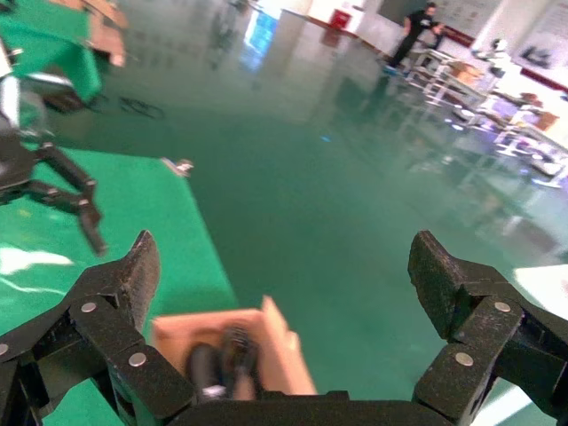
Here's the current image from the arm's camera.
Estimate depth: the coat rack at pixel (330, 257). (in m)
I can't spot any coat rack.
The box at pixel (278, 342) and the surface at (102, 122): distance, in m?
2.412 m.
